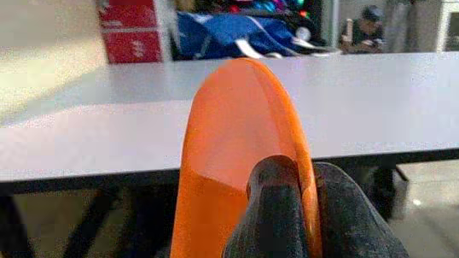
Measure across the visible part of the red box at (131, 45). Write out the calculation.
Real span: about 16.8 cm
Edges: (106, 47), (169, 44)
Span in pixels = sqrt((169 - 106)^2 + (47 - 44)^2) = 63 px
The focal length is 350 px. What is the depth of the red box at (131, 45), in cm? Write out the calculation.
Distance = focal length * real span / span in pixels = 350 * 16.8 / 63 = 93.3 cm
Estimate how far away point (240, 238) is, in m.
0.063
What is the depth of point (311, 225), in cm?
6.7
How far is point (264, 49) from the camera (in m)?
1.114
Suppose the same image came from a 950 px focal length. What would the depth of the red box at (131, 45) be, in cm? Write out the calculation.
Distance = focal length * real span / span in pixels = 950 * 16.8 / 63 = 253.3 cm
